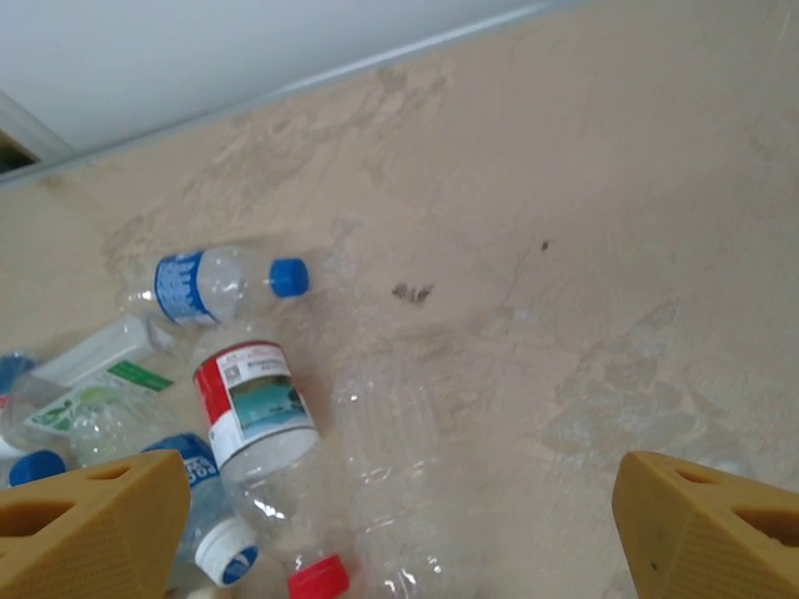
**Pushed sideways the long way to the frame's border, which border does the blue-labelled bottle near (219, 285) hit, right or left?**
Right.

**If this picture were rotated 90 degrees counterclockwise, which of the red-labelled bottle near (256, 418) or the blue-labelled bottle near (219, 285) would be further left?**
The blue-labelled bottle.

